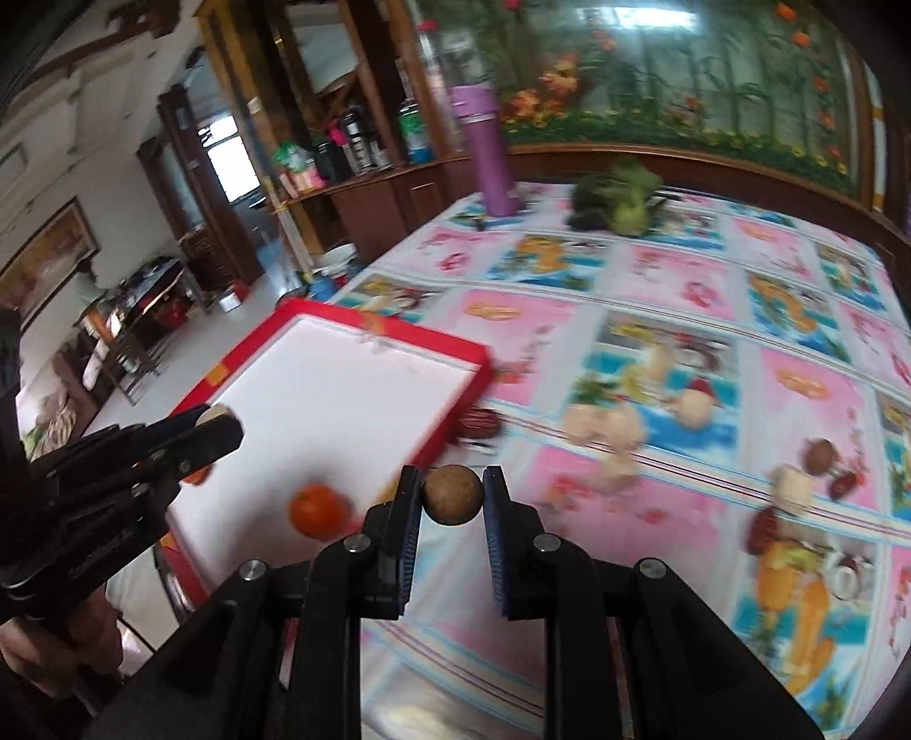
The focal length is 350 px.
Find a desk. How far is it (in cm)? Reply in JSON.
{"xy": [672, 274], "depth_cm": 29.7}
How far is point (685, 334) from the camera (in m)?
0.24
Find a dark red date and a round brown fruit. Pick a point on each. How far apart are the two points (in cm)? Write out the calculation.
Dark red date: at (477, 424), depth ≈ 21.6 cm
Round brown fruit: at (453, 493), depth ≈ 11.0 cm
Offset across the image ≈ 1.9 cm
Depth offset = 21.6 - 11.0 = 10.6 cm
Distance = √(offset across the image² + depth offset²) = √(1.9² + 10.6²) = 10.8 cm
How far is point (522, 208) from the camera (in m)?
0.51
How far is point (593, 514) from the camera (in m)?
0.17
